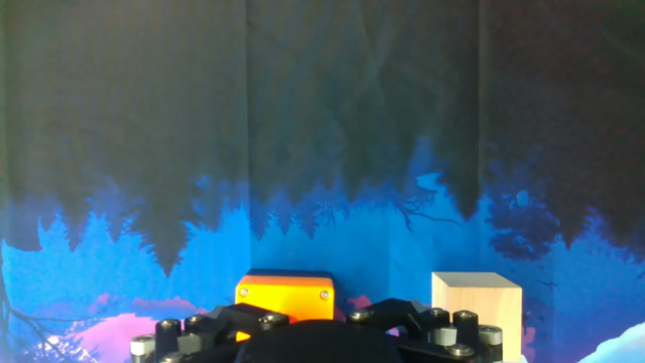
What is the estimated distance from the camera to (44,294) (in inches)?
16.42

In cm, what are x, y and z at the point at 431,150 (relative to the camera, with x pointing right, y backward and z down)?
(9.9, -42.5, -2.5)

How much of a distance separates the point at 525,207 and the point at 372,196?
5.64 inches

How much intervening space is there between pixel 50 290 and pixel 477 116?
42.4 centimetres

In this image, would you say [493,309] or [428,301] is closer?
[493,309]

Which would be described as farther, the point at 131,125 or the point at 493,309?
the point at 131,125

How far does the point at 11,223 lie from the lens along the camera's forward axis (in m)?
0.416

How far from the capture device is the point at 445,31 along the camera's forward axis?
425 mm

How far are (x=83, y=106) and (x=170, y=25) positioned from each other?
10.8 cm

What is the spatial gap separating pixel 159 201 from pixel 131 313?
0.105 metres

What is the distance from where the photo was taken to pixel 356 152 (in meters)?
0.424

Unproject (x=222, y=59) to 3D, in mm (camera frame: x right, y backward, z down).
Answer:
(-95, -420, -108)

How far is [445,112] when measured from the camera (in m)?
0.425

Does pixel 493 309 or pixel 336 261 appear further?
pixel 336 261

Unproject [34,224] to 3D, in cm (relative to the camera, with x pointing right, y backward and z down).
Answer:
(-26.5, -41.6, 4.3)

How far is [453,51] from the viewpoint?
425 millimetres

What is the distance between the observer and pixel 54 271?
1.369 feet

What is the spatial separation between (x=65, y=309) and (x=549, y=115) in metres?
0.481

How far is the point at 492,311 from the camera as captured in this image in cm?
36.5

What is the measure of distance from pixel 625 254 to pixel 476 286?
0.559 ft

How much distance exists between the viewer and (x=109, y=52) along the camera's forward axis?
0.417m
